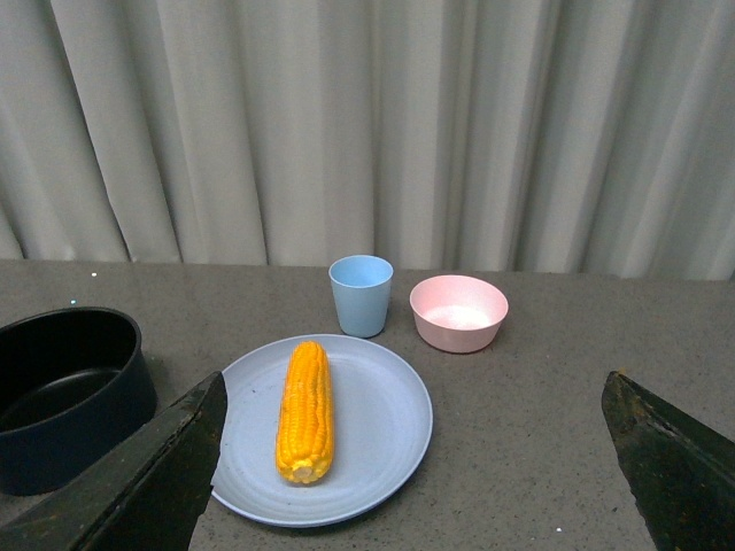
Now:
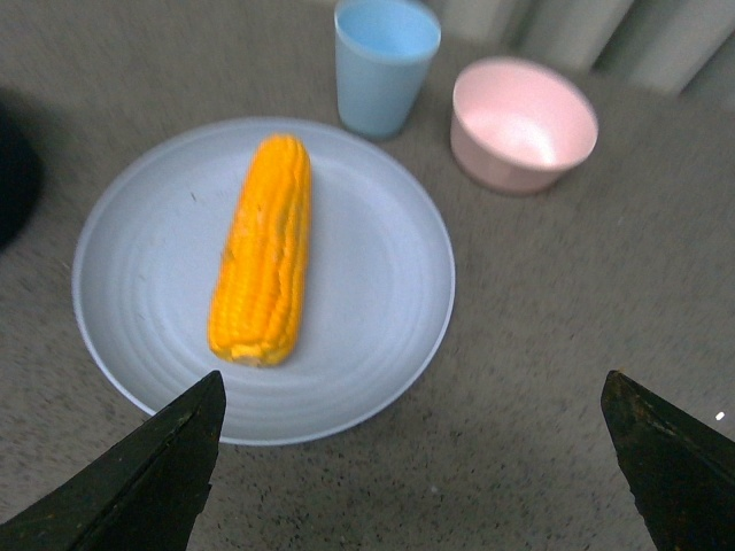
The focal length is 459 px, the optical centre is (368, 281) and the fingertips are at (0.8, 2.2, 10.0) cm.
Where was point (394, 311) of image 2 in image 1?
[397, 437]
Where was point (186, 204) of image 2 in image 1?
[250, 396]
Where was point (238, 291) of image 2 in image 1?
[292, 426]
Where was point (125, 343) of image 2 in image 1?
[220, 483]
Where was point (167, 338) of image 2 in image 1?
[246, 478]
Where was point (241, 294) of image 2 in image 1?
[295, 427]
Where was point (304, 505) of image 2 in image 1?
out of view
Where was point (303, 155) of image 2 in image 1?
[322, 350]
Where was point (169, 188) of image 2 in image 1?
[238, 388]
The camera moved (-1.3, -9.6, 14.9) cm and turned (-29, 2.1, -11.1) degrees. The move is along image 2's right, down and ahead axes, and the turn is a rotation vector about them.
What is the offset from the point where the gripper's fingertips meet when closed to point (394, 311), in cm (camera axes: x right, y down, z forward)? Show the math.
Same point in image 1: (397, 437)
Lens distortion: small
With the camera's turn undone = (397, 437) rotated by (29, -2.1, 11.1) degrees = (372, 200)
Parallax in y = 200 - 311 = -111 px
Pixels from centre = 200 - 281 = -81 px
Depth = (focal length × move down - pixels from centre × move ahead) / parallax = (459 × (-9.6) - (-81) × 14.9) / (-111) = (-4406.4 - (-1206.9)) / (-111) = -3199.5 / (-111) = 28.8 cm
Right of the camera = (x - centre x) × depth / focal length = (394 - 368) × 28.8 / 459 = 1.6 cm
Down from the camera = (y - centre y) × depth / focal length = (311 - 281) × 28.8 / 459 = 1.9 cm
From the fingertips = (right, down, depth) - fingertips = (1.6, 1.9, 28.8) - (0.8, 2.2, 10.0) = (0.8, -0.3, 18.8) cm
Would the fingertips close on that exact spot? no
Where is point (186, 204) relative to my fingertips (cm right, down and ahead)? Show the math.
Same point in image 1: (250, 396)
Lens distortion: small
With the camera's turn undone = (250, 396) rotated by (29, -2.1, 11.1) degrees = (232, 132)
Parallax in y = 132 - 204 = -72 px
Pixels from centre = 132 - 281 = -149 px
Depth = (focal length × move down - pixels from centre × move ahead) / parallax = (459 × (-9.6) - (-149) × 14.9) / (-72) = (-4406.4 - (-2220.1)) / (-72) = -2186.3 / (-72) = 30.4 cm
Right of the camera = (x - centre x) × depth / focal length = (186 - 368) × 30.4 / 459 = -12.1 cm
Down from the camera = (y - centre y) × depth / focal length = (204 - 281) × 30.4 / 459 = -5.1 cm
From the fingertips = (right, down, depth) - fingertips = (-12.1, -5.1, 30.4) - (0.8, 2.2, 10.0) = (-12.9, -7.3, 20.4) cm
Would the fingertips close on that exact spot? no
